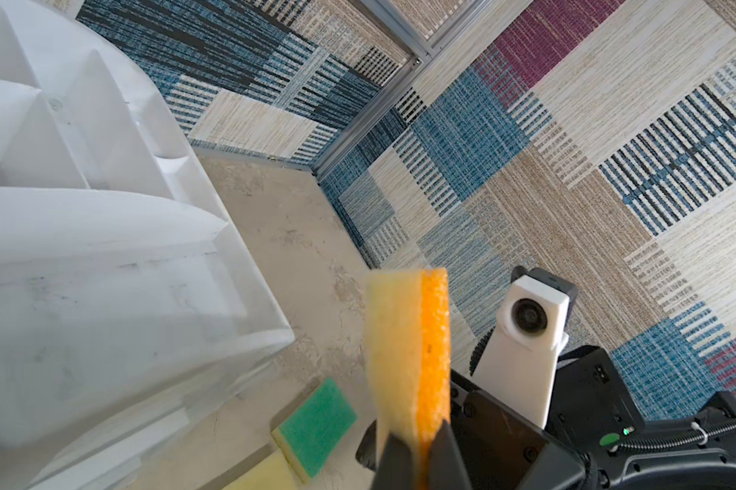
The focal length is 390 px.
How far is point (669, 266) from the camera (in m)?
0.72
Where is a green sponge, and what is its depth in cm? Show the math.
Pixel: (310, 433)
Edge pixels: (296, 409), (334, 448)
Size in pixels = sqrt((334 - 296)**2 + (448 - 409)**2) = 54 px
Real size ~ 6.9 cm
Distance = focal length * real size / size in pixels = 390 * 6.9 / 54 = 49.8 cm
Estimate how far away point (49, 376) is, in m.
0.17
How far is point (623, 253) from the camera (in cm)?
75.1
